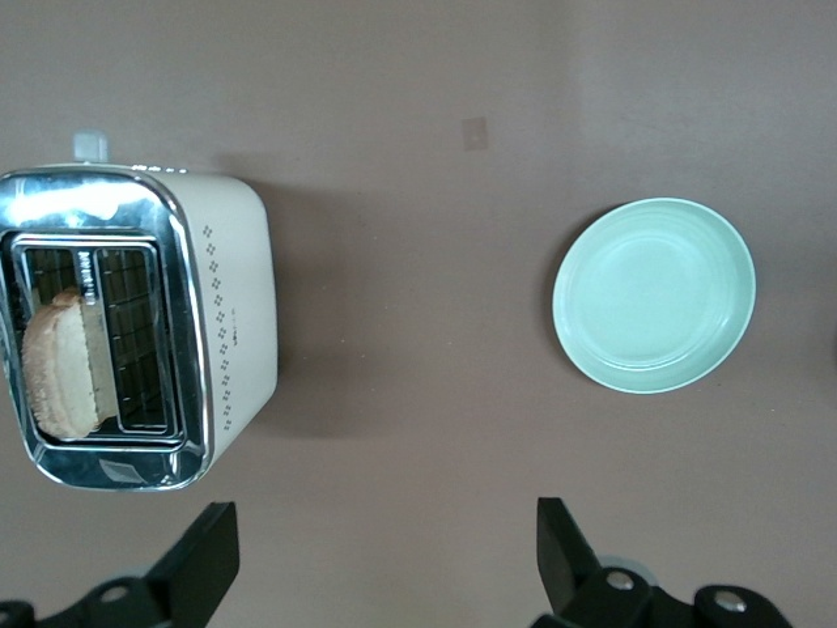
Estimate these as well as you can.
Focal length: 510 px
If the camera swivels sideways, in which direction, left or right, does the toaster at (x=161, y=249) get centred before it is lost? left
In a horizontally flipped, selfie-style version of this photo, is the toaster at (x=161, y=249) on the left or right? right
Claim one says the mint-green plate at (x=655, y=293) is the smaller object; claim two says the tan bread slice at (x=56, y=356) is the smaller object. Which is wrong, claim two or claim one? claim one
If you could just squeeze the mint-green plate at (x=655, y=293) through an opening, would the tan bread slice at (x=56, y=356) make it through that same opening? yes
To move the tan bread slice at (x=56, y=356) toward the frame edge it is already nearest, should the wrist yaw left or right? right
